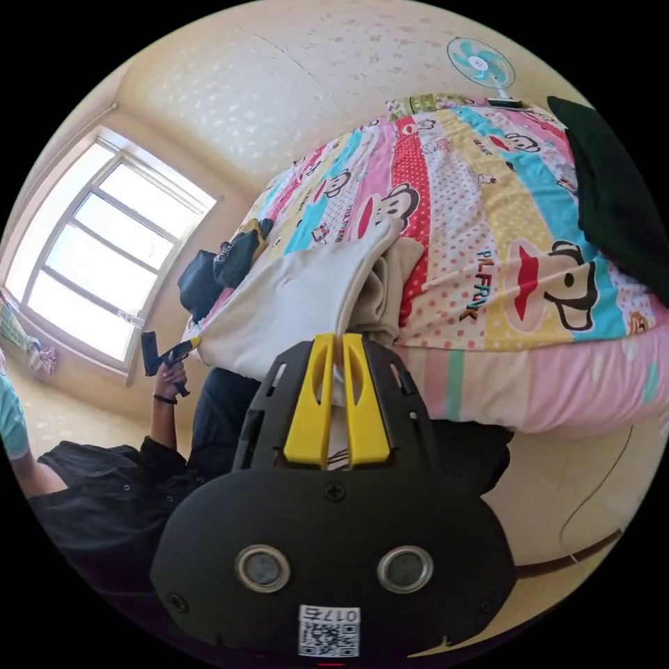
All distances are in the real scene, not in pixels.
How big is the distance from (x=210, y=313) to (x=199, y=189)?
4.944 feet

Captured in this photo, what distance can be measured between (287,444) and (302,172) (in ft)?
4.667

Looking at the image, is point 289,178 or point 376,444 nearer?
point 376,444

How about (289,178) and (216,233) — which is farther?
(216,233)

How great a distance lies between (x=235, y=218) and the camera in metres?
1.519

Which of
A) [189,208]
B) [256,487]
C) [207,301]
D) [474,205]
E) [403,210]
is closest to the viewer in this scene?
[256,487]

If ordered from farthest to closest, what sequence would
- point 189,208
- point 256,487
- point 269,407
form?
point 189,208, point 269,407, point 256,487

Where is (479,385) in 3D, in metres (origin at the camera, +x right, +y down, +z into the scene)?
(0.163, 0.048, 0.182)

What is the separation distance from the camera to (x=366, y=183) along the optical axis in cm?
48.9

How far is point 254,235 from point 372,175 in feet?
1.634

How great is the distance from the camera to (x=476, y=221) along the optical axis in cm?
24.5

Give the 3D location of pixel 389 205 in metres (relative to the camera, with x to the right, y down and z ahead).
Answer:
(0.127, -0.320, 0.384)

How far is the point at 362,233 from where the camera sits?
1.318 feet

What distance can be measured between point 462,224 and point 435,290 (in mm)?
160

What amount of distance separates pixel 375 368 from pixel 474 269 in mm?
234

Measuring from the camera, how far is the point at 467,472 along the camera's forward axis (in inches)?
7.11

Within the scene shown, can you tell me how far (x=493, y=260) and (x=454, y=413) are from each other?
21.6 centimetres

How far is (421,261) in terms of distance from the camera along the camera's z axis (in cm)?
27.4

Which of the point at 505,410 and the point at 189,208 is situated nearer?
the point at 505,410

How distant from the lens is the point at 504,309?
178mm

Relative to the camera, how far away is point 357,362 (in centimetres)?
9.6

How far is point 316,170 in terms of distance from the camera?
2.597 feet

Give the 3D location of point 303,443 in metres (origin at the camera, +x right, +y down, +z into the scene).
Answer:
(-0.011, 0.035, 0.062)
